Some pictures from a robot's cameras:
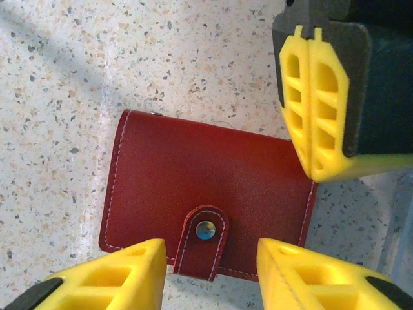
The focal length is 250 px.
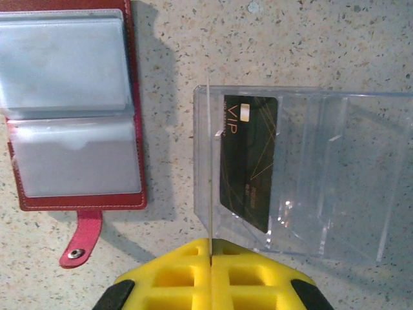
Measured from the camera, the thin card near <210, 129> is 19.3 centimeters away.
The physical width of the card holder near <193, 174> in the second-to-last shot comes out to 10.2 centimeters.
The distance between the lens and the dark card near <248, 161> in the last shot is 16.2 centimeters.
